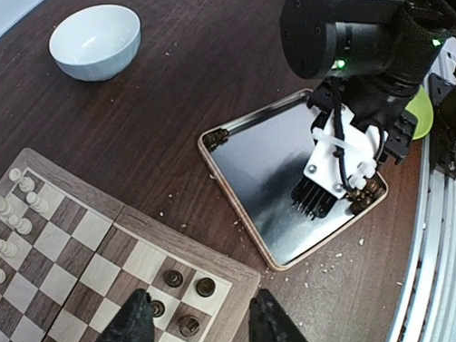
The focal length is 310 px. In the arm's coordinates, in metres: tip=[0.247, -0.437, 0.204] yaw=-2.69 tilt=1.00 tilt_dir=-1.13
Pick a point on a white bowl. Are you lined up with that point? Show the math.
White bowl: pixel (94, 43)
Going straight down, the gripper lands at: (198, 313)
Offset right in the picture ~ -0.148 m
Offset up in the picture ~ 0.326 m
Picture right, in the arm's axes = (cos(yaw), sin(yaw)) = (cos(-2.69), sin(-2.69)) = (-0.900, -0.436)
Picture up, in the arm's axes = (-sin(yaw), cos(yaw)) = (0.436, -0.900)
Move = offset right * picture right + offset up * picture up = -0.148 * (-0.900, -0.436) + 0.326 * (0.436, -0.900) = (0.275, -0.229) m
Goal = tip + move = (0.247, -0.437) + (0.275, -0.229) = (0.522, -0.666) m
Length of the move = sqrt(0.275**2 + (-0.229)**2) = 0.358 m
Lined up (within 0.02 m)? 0.358 >= 0.02, so no
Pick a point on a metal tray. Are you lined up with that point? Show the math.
Metal tray: pixel (257, 153)
Going straight down, the gripper lands at: (198, 313)
Offset right in the picture ~ 0.065 m
Offset up in the picture ~ 0.170 m
Picture right, in the arm's axes = (cos(yaw), sin(yaw)) = (cos(-2.69), sin(-2.69)) = (-0.900, -0.436)
Picture up, in the arm's axes = (-sin(yaw), cos(yaw)) = (0.436, -0.900)
Move = offset right * picture right + offset up * picture up = 0.065 * (-0.900, -0.436) + 0.170 * (0.436, -0.900) = (0.016, -0.181) m
Goal = tip + move = (0.247, -0.437) + (0.016, -0.181) = (0.263, -0.618) m
Length of the move = sqrt(0.016**2 + (-0.181)**2) = 0.182 m
Lined up (within 0.02 m)? 0.182 >= 0.02, so no
